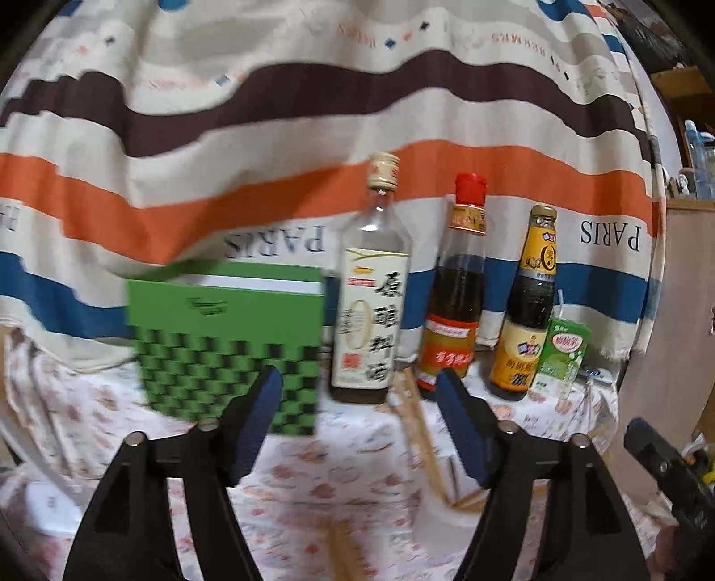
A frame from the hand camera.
is the camera less than 20 cm away from point [547, 364] No.
Point [478, 465] is how far from point [547, 364] in centimetres? About 34 cm.
depth check: point [478, 465] vs point [220, 96], which is farther Point [220, 96].
